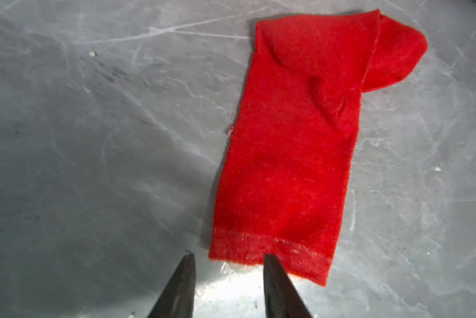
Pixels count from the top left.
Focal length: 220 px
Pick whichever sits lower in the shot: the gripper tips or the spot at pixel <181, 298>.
the spot at pixel <181, 298>
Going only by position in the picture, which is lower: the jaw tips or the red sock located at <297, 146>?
the jaw tips
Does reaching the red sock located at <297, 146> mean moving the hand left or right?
right
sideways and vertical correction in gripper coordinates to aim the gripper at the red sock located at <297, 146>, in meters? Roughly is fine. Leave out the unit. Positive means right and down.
0.04, -0.02
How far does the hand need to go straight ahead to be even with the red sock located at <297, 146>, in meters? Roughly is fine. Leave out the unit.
0.06
